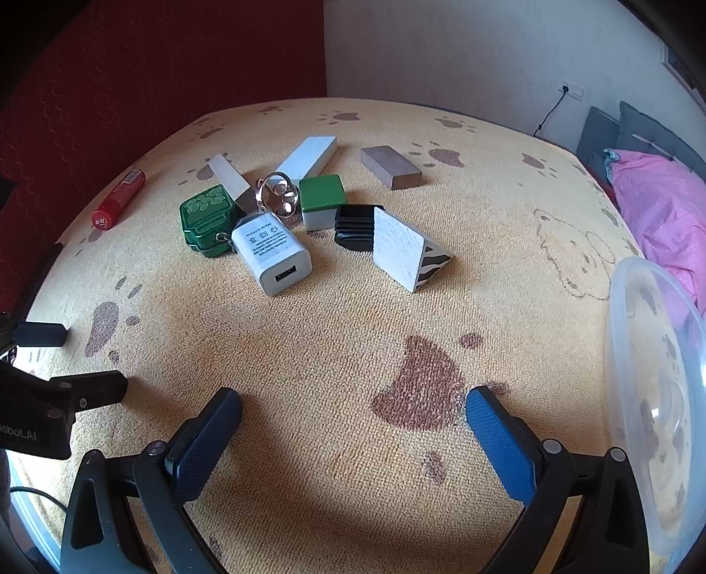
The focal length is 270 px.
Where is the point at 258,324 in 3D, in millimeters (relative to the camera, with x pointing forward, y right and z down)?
(133, -49, 7)

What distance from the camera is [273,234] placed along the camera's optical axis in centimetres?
13.8

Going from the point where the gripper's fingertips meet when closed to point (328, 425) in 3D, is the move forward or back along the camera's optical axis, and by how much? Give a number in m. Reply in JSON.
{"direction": "back", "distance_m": 0.024}

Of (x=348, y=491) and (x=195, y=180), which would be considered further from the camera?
(x=195, y=180)

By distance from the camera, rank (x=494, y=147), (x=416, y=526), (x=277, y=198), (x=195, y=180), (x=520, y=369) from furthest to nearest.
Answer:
(x=494, y=147)
(x=195, y=180)
(x=277, y=198)
(x=520, y=369)
(x=416, y=526)

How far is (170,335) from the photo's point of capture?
0.129 metres

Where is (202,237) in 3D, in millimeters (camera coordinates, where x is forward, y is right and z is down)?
(145, -94, -45)

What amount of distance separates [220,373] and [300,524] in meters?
0.078

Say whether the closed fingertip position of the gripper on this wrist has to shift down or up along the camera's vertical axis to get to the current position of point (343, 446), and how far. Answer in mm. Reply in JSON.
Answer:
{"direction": "down", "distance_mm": 18}

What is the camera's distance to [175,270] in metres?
0.156

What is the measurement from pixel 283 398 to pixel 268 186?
14.2 centimetres

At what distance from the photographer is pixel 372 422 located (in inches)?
4.19

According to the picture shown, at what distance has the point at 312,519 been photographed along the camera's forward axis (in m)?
0.083

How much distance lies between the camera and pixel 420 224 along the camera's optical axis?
0.565ft

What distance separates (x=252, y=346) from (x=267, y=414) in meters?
0.035

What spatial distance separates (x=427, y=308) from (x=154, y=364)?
0.499ft

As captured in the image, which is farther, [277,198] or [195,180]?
[195,180]

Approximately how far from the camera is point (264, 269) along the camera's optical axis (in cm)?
12.5

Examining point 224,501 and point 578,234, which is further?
point 578,234

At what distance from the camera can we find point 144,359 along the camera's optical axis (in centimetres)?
12.0

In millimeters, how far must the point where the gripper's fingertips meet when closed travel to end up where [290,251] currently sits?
74

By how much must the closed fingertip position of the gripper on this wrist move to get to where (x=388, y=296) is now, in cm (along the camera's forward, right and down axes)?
(1.2, 1.7, -4.4)

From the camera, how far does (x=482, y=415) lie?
92 mm

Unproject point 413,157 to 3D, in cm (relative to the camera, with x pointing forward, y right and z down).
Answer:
(23.1, 5.8, -15.0)

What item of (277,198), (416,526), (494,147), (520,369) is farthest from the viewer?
(494,147)

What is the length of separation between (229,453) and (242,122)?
452mm

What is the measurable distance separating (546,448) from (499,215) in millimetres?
178
